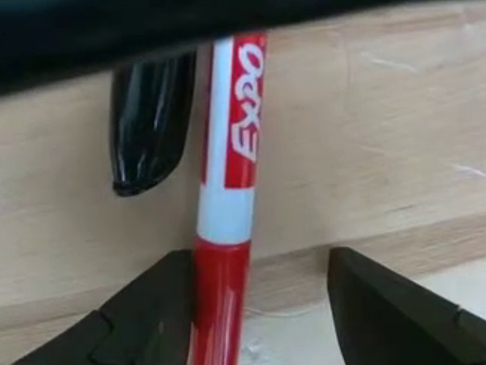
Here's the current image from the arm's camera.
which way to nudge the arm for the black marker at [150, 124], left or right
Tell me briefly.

Left, that's it.

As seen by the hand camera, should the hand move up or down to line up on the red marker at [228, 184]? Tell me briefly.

Up, in the image.

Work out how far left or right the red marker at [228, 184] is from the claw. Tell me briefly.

Something like 0.3 in to the left.

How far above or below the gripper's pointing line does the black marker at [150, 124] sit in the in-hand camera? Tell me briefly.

Target offset 1.4 in up.

